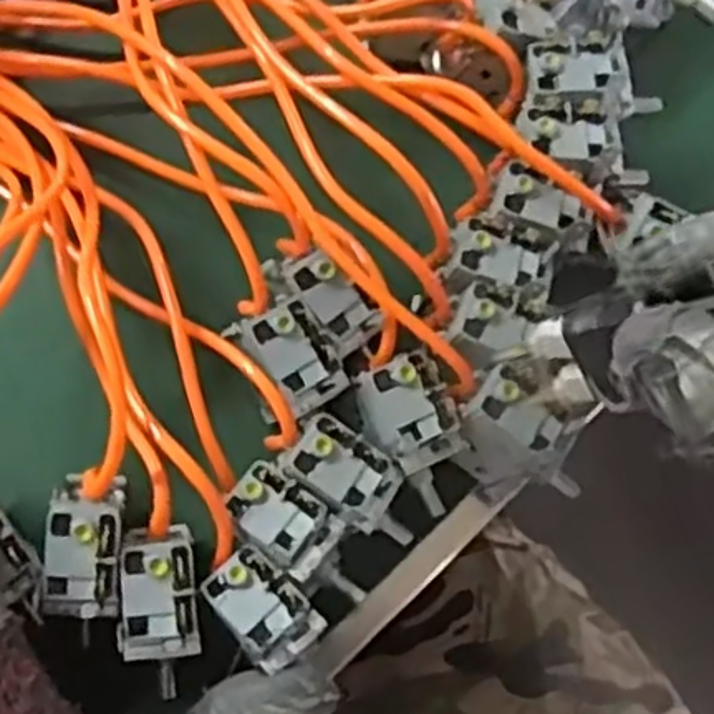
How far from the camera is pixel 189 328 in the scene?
342 mm

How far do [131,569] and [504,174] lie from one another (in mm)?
186

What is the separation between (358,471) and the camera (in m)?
0.327

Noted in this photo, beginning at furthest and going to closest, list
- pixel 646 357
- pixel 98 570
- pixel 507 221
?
pixel 507 221 → pixel 98 570 → pixel 646 357

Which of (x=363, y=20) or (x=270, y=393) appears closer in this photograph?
(x=270, y=393)

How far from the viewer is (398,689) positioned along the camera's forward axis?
448 millimetres

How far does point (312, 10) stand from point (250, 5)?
0.075ft

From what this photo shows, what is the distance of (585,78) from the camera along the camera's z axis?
35.9 centimetres

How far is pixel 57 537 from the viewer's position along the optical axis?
0.307 meters

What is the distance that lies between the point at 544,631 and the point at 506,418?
171mm

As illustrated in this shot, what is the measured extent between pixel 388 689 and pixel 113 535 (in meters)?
0.190

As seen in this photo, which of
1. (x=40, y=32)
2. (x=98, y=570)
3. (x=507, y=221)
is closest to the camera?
(x=98, y=570)

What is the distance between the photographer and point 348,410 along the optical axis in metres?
0.350

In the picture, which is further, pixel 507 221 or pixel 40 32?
pixel 40 32

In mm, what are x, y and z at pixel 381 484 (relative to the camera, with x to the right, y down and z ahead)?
(8, 43, 333)

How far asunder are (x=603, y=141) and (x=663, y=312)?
0.362 ft

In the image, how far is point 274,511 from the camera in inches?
12.70

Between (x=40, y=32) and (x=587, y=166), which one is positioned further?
(x=40, y=32)

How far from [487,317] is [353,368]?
0.169 feet

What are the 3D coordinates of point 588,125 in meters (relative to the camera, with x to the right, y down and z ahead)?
(0.083, -0.083, 0.360)

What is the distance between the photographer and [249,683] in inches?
12.15

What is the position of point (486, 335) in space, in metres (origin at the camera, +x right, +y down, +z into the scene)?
(0.044, -0.007, 0.337)

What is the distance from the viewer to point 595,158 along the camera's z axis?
356 mm
